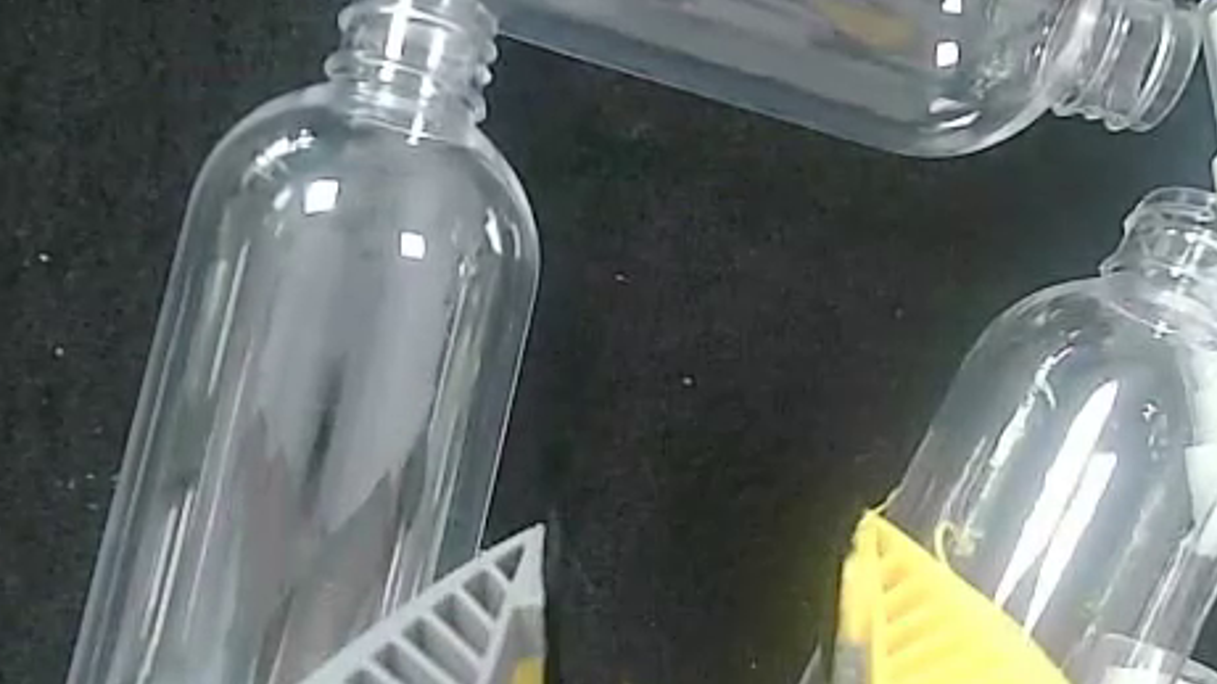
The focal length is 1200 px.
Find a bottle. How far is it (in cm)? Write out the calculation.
Position in the image: (344, 315)
Endpoints: (138, 413), (486, 503)
Apparent span = √((486 - 138)² + (503 - 413)²) = 359 px
Physical span ≈ 4.3 cm
Depth = focal length × physical span / apparent span = 1200 × 4.3 / 359 = 14.4 cm
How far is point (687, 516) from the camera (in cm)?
17.3
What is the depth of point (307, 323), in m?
0.135
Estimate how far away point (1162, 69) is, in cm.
15.3
